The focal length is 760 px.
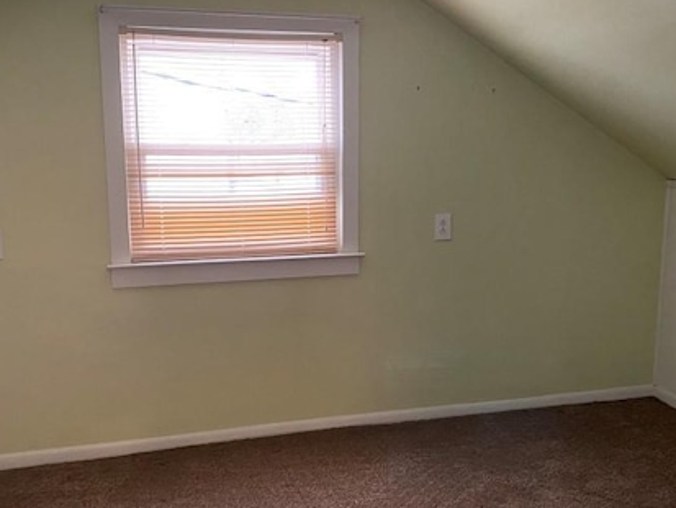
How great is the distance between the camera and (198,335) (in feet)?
10.5

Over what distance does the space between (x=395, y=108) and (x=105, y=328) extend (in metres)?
1.52

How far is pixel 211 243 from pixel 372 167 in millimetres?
757

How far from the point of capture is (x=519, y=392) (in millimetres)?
3658

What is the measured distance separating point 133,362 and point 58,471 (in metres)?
0.51

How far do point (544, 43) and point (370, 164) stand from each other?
86cm

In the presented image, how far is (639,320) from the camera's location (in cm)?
375

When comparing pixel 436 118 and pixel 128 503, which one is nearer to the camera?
pixel 128 503

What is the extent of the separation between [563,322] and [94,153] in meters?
2.27

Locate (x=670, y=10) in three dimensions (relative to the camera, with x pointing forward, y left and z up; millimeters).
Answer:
(2176, -965, 705)

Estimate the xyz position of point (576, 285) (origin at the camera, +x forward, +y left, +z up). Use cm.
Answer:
(364, -116, -16)

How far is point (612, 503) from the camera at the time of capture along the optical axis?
107 inches

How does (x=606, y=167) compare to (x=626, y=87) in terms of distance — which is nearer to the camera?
(x=626, y=87)

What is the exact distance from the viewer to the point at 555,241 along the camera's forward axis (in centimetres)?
357

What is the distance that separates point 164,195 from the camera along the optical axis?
3086 millimetres

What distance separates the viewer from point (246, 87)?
3.09 metres

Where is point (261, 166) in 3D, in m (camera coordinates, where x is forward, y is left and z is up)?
(3.16, 0.32, 0.36)

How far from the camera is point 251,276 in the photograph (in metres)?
3.21

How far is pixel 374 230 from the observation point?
334cm

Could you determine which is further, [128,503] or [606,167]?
[606,167]

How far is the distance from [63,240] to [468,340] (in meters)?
1.84
